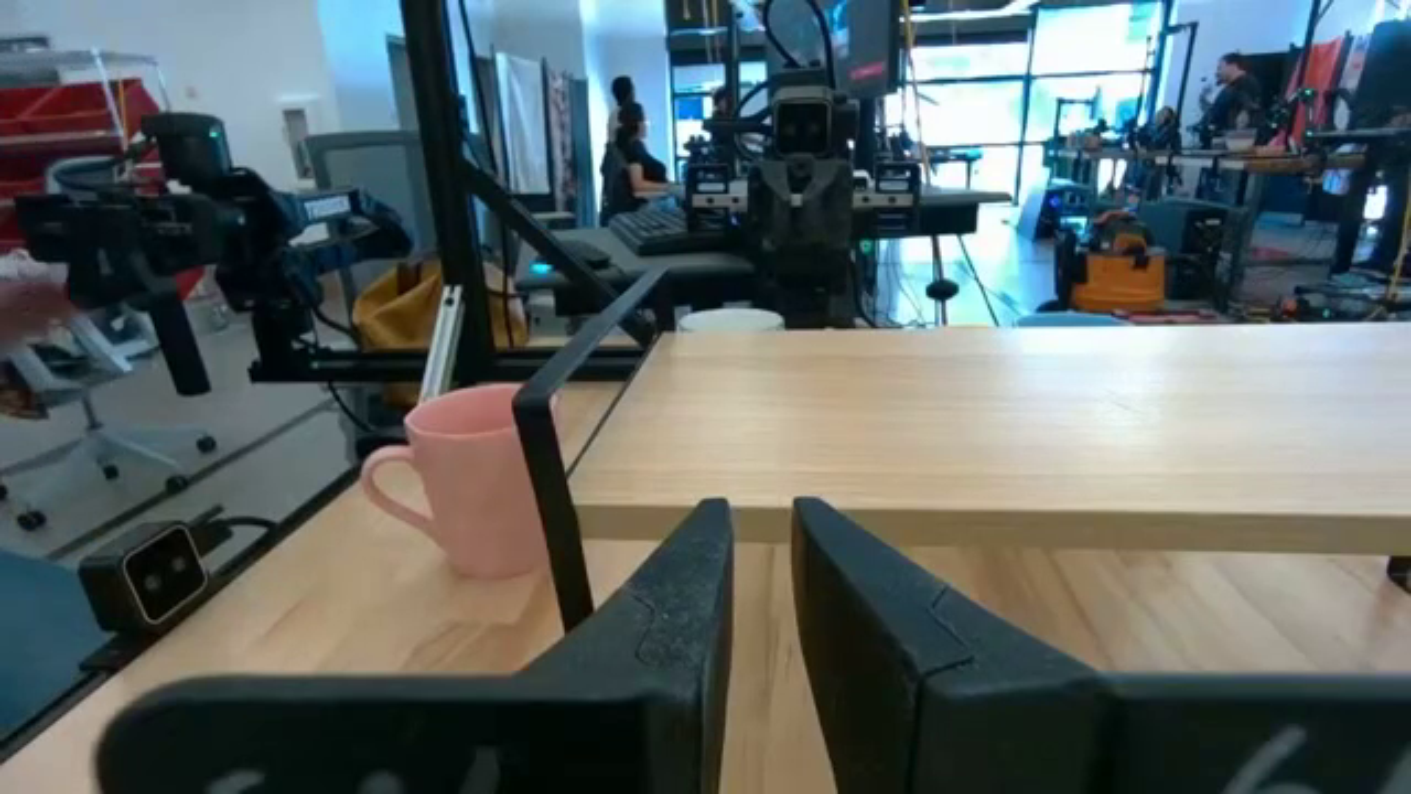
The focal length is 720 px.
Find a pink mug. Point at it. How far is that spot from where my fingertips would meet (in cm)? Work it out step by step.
Where the fingertips would meet: at (774, 522), depth ≈ 10.9 cm
Pink mug: at (481, 526), depth ≈ 41.4 cm
Ahead = object depth − fingertip depth = 41.4 − 10.9 = 30.5 cm
Right of the fingertips ≈ -13.9 cm
Down from the fingertips ≈ 5.4 cm
Straight-line distance = √(ahead² + right² + down²) = √(30.5² + (-13.9)² + 5.4²) = 34.0 cm
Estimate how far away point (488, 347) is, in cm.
78.7
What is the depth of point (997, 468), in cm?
22.3
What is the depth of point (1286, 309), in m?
3.03
